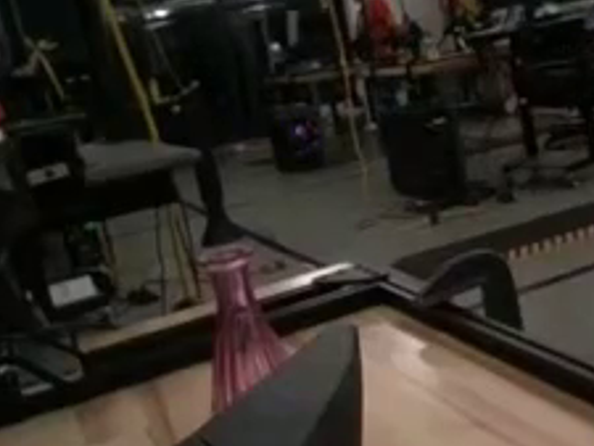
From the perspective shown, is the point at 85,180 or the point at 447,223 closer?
the point at 85,180

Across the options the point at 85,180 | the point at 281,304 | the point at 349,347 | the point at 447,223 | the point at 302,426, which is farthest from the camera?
the point at 447,223

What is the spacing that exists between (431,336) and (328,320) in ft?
0.415

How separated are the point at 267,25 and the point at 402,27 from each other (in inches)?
34.03

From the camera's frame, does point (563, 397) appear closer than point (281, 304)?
Yes

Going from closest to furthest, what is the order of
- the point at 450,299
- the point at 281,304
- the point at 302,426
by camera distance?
the point at 302,426
the point at 450,299
the point at 281,304

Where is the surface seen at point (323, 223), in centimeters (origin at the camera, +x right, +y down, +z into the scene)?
(16.1, -0.1, 484.8)

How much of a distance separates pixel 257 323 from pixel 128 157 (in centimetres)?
72.3

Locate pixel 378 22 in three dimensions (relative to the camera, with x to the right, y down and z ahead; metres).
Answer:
(0.533, -1.283, 5.459)

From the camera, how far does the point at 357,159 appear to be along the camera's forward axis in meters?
5.498

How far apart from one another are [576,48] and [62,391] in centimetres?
450.6

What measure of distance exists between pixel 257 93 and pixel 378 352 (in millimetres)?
5040

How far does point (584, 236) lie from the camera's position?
3633mm

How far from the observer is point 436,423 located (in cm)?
56.0

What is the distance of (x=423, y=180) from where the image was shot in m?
4.960

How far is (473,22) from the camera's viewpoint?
197.95 inches

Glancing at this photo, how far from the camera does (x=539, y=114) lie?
5103 mm

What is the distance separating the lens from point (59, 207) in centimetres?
62.2

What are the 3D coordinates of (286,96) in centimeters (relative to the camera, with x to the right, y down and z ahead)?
(-5.4, -84.4, 577.2)

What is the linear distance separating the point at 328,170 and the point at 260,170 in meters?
0.566

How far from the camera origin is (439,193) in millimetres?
4890

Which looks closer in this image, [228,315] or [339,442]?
[339,442]

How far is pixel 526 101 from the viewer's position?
4.894 metres
